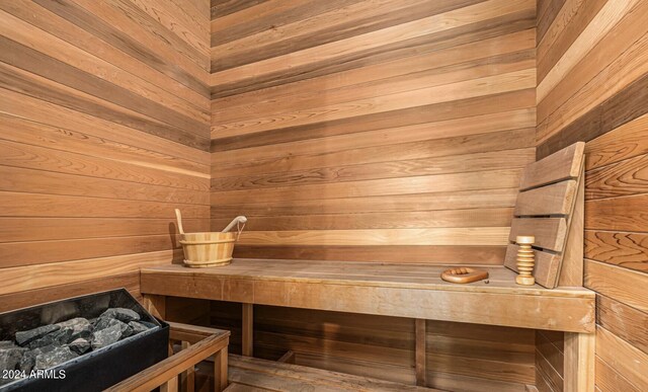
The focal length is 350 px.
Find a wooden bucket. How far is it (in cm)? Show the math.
Position in the image: (207, 246)
Opposite edges: (179, 241), (233, 251)
Span in the image = √((233 − 179)² + (251 − 241)²) = 55 px
True span ≈ 24.0 cm
Depth = focal length × true span / span in the image = 350 × 24.0 / 55 = 152.7 cm
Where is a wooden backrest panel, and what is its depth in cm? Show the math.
Position in the image: (552, 216)
Opposite edges: (547, 287), (556, 152)
Span in the image = √((556 − 547)² + (287 − 152)²) = 135 px
True span ≈ 41.9 cm
Depth = focal length × true span / span in the image = 350 × 41.9 / 135 = 108.6 cm
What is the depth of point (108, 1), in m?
1.50
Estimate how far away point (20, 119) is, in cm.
120.1
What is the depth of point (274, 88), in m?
1.95
